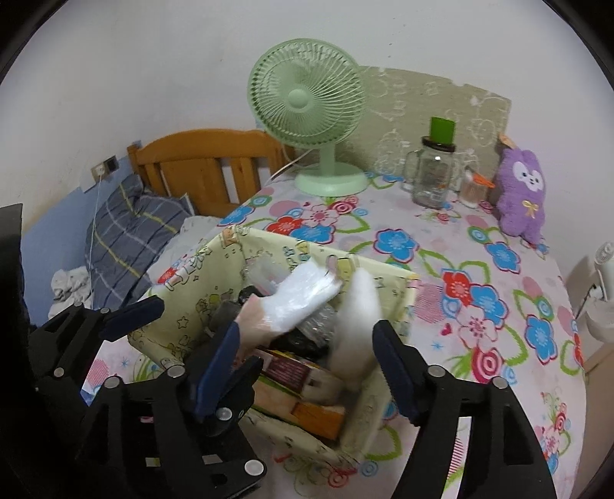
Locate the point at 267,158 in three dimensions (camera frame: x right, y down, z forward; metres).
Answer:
(-0.117, -0.327, 0.685)

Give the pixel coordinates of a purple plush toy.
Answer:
(522, 191)

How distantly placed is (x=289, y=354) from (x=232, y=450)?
123mm

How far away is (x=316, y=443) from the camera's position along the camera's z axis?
0.325ft

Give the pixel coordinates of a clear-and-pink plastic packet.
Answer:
(299, 299)

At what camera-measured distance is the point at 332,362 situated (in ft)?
0.592

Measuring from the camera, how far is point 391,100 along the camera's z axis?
0.438 metres

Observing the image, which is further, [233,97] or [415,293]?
[233,97]

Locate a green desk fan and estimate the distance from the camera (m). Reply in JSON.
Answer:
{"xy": [307, 111], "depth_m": 0.337}

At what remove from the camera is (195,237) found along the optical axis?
550mm

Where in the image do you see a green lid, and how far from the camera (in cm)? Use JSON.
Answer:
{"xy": [443, 131], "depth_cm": 33.6}

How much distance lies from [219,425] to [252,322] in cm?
11.9

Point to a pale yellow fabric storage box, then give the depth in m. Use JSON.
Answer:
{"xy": [184, 307], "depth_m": 0.202}

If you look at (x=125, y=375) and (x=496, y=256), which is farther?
(x=496, y=256)

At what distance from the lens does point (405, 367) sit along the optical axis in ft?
0.247

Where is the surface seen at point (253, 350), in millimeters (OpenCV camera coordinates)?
(-44, 74, 187)

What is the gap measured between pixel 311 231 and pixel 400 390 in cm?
34.0

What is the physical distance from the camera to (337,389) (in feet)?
0.531

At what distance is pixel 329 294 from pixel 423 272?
0.637ft

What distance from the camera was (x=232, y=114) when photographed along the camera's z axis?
0.622 metres

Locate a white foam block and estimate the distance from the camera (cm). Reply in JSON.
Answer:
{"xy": [356, 326], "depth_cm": 16.3}

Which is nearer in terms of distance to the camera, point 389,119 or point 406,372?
point 406,372

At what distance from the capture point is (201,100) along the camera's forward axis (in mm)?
617
